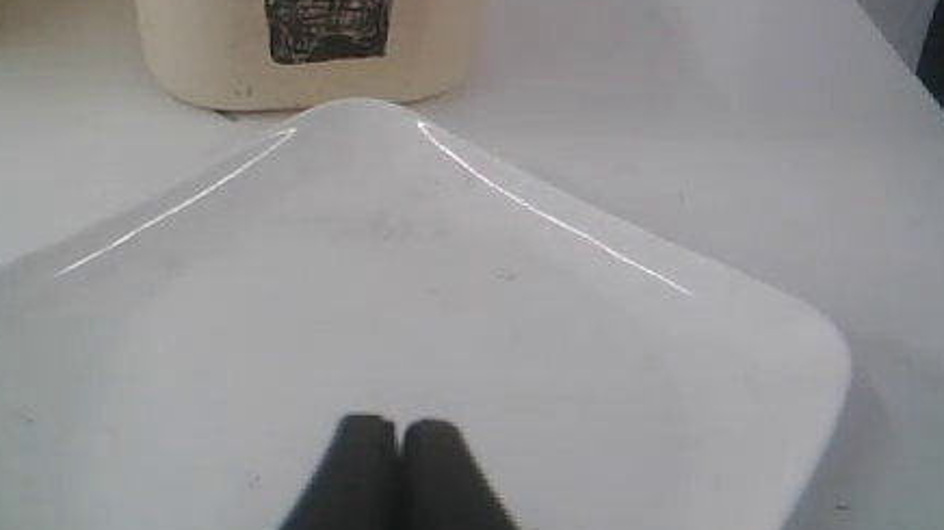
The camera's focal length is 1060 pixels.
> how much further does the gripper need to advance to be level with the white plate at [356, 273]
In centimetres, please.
27.1 centimetres
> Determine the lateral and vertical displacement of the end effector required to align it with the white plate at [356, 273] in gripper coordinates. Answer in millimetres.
left by 12 millimetres, then down by 96 millimetres
